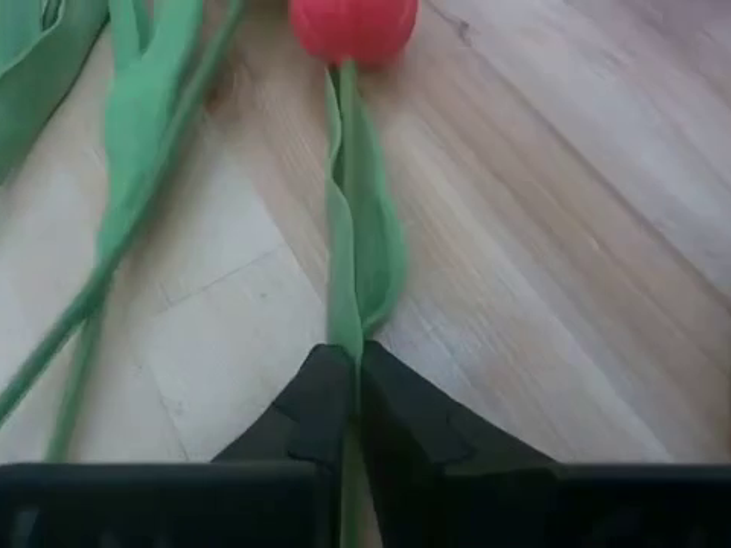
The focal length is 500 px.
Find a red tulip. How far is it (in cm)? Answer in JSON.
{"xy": [354, 29], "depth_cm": 11.5}
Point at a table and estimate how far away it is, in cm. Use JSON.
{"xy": [605, 200], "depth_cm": 10.9}
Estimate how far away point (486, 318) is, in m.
0.103
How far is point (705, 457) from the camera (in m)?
0.088
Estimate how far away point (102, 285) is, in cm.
11.1
